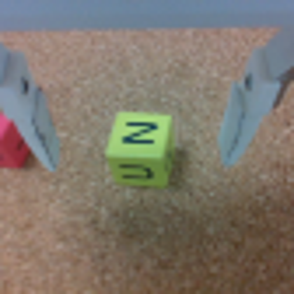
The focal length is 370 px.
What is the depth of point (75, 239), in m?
0.220
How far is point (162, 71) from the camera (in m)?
0.299
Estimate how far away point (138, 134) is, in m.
0.215
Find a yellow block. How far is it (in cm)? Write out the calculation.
Position in the image: (141, 148)
Endpoints: (140, 113), (140, 183)
Size in the image = 183 - 113 = 70 px
Actual size ~ 4.3 cm
Distance = focal length * actual size / size in the image = 370 * 4.3 / 70 = 22.7 cm
